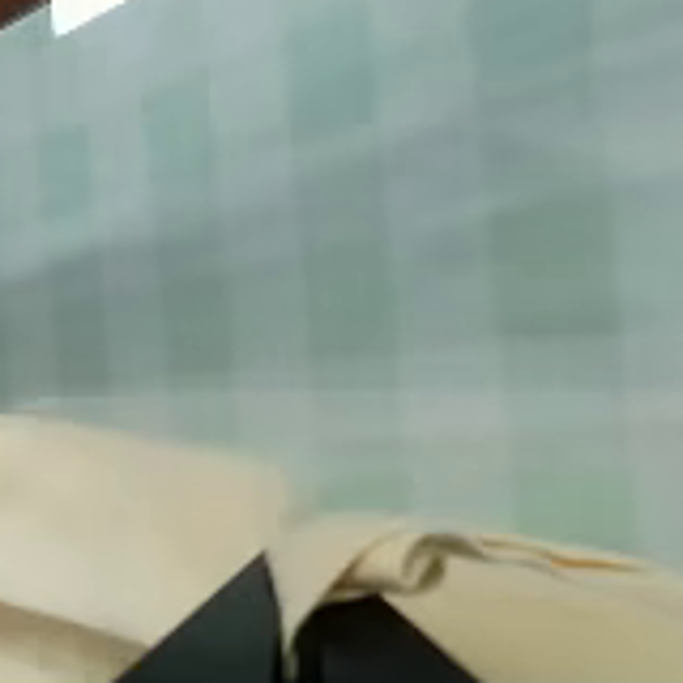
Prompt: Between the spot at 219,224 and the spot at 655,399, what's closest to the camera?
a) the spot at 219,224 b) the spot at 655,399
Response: b

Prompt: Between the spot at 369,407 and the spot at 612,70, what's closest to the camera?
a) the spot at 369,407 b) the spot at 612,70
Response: b

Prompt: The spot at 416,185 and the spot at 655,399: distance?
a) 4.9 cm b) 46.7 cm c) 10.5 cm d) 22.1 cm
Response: c

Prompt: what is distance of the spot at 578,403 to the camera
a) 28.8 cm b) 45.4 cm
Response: a

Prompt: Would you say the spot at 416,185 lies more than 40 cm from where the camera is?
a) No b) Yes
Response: a

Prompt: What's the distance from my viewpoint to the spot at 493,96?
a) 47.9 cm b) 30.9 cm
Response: b

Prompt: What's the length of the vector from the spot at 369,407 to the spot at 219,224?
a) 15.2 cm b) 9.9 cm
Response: b

